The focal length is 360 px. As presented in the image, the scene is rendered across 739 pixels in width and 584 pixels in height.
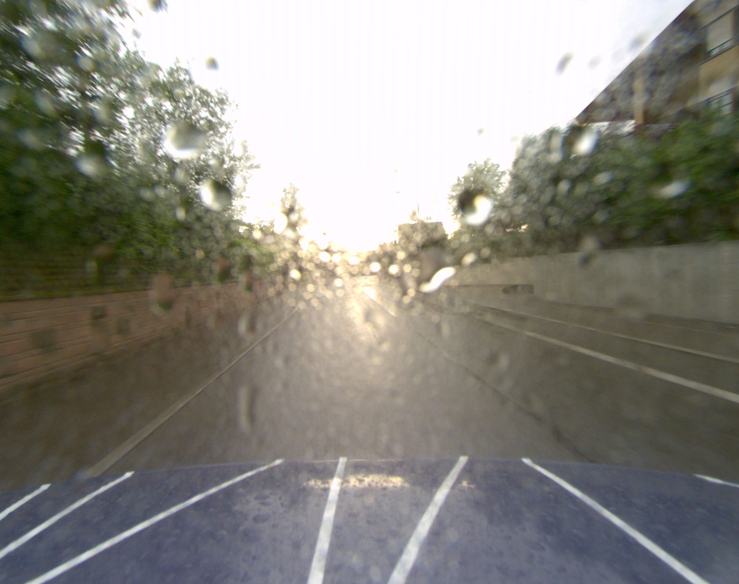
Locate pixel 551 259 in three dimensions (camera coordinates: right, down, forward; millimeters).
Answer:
(6527, -1213, 13411)

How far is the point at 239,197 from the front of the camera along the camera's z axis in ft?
48.9

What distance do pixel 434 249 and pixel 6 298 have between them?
85.7ft

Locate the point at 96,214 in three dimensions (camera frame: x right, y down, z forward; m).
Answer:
(-5.56, -1.57, 6.77)

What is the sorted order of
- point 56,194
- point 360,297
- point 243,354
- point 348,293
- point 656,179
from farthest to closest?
point 348,293 → point 360,297 → point 656,179 → point 243,354 → point 56,194

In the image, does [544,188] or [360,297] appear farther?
[360,297]

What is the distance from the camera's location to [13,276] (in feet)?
16.5

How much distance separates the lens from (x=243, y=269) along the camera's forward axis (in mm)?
16823

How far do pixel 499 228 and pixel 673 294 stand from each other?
26.9m

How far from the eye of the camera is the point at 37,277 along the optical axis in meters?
5.50

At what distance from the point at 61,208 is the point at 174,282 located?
4700mm

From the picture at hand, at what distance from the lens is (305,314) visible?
14597 mm

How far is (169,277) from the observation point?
998 cm

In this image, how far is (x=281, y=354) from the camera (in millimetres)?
7556

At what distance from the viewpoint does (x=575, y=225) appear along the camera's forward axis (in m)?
12.1

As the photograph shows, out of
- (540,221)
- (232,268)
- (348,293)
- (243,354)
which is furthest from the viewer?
(348,293)

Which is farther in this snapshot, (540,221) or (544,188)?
(540,221)

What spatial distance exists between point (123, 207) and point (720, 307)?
41.6 ft

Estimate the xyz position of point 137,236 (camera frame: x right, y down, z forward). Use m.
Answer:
(-5.71, -1.36, 8.28)

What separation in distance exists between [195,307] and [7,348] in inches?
248

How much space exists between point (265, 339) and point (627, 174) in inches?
434

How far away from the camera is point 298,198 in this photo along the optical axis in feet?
191
